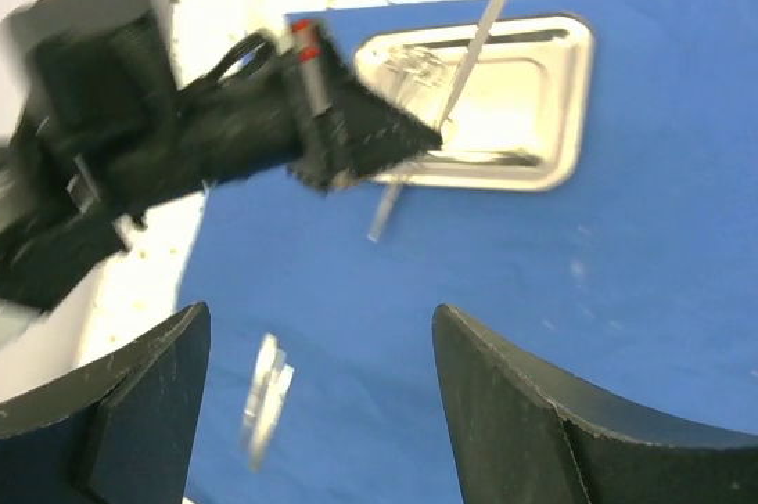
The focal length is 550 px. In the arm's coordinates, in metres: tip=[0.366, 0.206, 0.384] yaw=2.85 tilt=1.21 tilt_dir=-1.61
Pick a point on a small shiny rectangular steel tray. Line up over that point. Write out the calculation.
Small shiny rectangular steel tray: at (513, 129)
Spot straight below the gripper: (569, 366)
Offset right in the picture ~ -0.025 m
Offset up in the picture ~ 0.215 m
Picture right, in the arm's axes = (cos(yaw), sin(yaw)) = (cos(2.85), sin(2.85)) = (-0.958, 0.287)
Picture up, in the arm's axes = (-sin(yaw), cos(yaw)) = (-0.287, -0.958)
Move = offset right * picture right + offset up * picture up = -0.025 * (-0.958, 0.287) + 0.215 * (-0.287, -0.958) = (-0.038, -0.213) m
New position = tip + move = (0.366, 0.206) + (-0.038, -0.213) = (0.328, -0.007) m
Distance to move = sqrt((-0.038)**2 + (-0.213)**2) = 0.216 m
Lined up already (within 0.02 m)? 0.216 >= 0.02, so no
